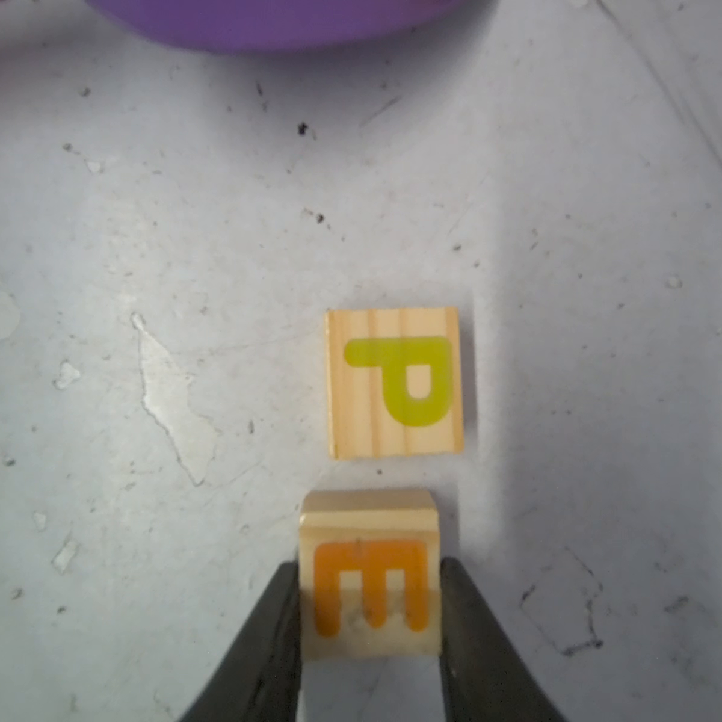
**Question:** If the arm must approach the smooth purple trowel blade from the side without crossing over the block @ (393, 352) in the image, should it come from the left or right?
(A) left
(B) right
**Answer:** A

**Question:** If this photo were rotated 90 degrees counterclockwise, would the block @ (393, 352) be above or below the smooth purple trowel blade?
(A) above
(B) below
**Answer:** A

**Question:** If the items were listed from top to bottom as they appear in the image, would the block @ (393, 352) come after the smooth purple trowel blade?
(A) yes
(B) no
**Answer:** A

